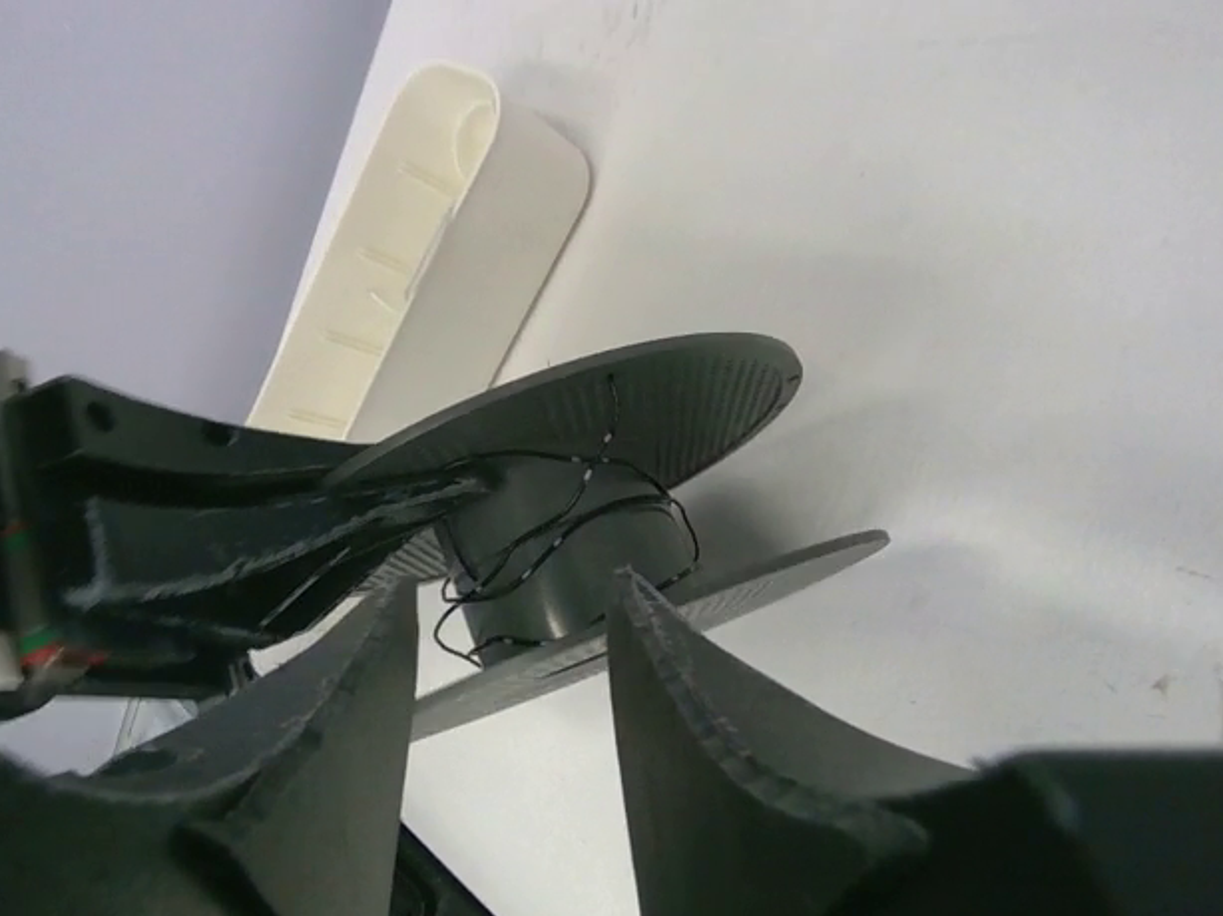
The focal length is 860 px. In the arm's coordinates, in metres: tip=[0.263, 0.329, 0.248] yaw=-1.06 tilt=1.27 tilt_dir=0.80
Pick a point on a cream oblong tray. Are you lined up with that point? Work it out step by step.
Cream oblong tray: at (467, 198)
Spot straight below the gripper: (938, 648)
Gap right in the picture ≈ -0.165 m
Gap up in the picture ≈ 0.224 m
Picture right, in the arm's axes = (cos(yaw), sin(yaw)) = (cos(-1.06), sin(-1.06)) = (0.489, -0.872)
Picture up, in the arm's axes = (-sin(yaw), cos(yaw)) = (0.872, 0.489)
Move = gap right × picture right + gap up × picture up = -0.165 × (0.489, -0.872) + 0.224 × (0.872, 0.489) = (0.115, 0.253) m
New position = tip + move = (0.263, 0.329) + (0.115, 0.253) = (0.378, 0.582) m
Length of the move = √(0.115² + 0.253²) = 0.278 m
Lined up (within 0.02 m)? 0.278 ≥ 0.02, so no
